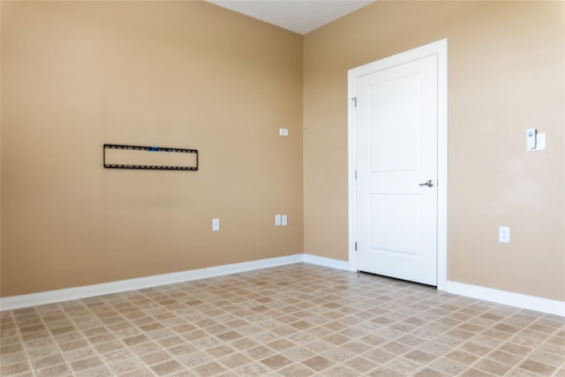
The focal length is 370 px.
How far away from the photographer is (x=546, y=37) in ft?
8.48

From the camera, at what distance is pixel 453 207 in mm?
3090

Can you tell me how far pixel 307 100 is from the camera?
451 centimetres

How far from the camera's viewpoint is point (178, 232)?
355 cm

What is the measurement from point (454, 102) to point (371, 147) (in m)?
0.92

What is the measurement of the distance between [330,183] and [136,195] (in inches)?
81.8

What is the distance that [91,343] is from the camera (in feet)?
6.94

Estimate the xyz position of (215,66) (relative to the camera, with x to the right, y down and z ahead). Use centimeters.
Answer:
(-69, -126, 381)

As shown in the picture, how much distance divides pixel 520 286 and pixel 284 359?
191cm

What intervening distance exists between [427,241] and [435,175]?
1.94 feet

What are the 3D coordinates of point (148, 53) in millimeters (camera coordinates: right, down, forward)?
(-1224, -1236, 3381)

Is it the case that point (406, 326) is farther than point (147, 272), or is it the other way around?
point (147, 272)

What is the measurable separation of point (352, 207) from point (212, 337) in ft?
7.34

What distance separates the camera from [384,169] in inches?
144

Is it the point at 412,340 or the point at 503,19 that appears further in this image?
the point at 503,19

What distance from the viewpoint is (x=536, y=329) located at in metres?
2.28

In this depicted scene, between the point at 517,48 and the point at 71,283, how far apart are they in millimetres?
3884

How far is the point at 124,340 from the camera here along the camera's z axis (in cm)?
216

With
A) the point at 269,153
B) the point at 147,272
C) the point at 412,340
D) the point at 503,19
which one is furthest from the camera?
the point at 269,153

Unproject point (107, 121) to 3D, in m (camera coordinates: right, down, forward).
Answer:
(-1.49, -0.57, 3.15)

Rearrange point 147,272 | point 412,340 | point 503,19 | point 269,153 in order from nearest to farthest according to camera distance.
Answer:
point 412,340, point 503,19, point 147,272, point 269,153

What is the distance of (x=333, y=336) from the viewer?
220 cm

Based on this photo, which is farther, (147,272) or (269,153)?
(269,153)
